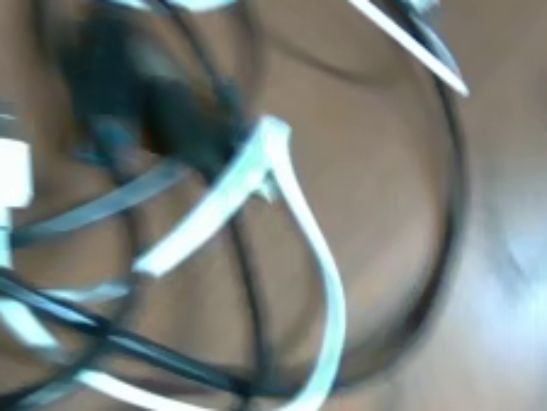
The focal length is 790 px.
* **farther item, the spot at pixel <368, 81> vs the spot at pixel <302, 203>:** The spot at pixel <368, 81>
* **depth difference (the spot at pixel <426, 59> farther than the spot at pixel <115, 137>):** 10.3 cm
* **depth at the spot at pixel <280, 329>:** 21.3 cm
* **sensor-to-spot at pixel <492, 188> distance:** 30.2 cm
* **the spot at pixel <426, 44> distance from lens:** 30.9 cm
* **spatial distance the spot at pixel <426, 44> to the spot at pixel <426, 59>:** 0.9 cm
